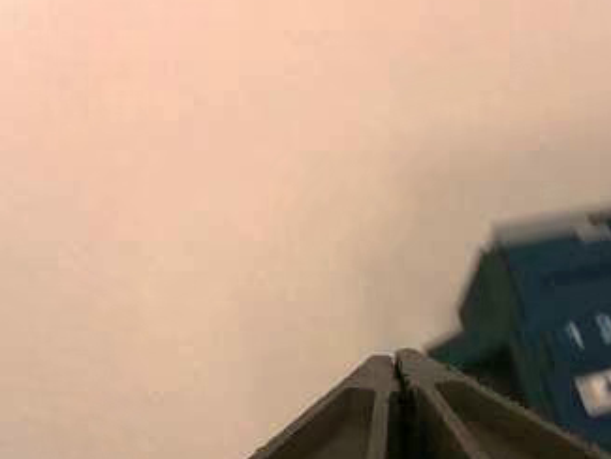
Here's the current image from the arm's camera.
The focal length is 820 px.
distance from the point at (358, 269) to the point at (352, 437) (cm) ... 37
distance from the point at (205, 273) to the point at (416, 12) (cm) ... 23
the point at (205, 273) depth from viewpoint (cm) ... 47
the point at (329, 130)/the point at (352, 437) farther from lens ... point at (329, 130)
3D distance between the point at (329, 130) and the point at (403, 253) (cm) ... 9
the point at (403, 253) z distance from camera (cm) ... 47
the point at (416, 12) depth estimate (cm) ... 55
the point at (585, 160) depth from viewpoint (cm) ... 49
